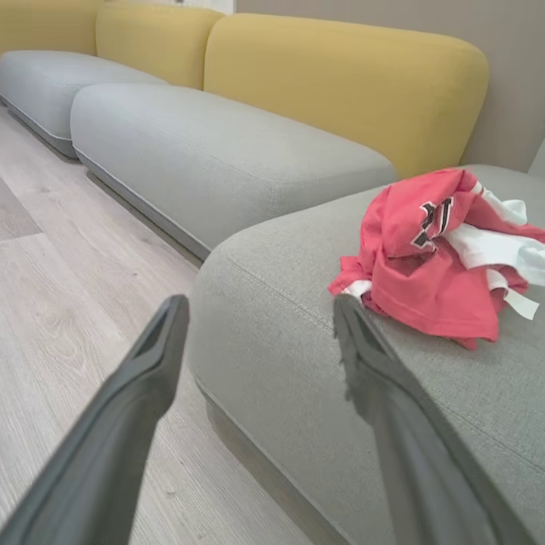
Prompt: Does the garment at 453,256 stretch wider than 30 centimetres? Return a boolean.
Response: False

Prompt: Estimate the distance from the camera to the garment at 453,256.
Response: 38.8 centimetres or so.

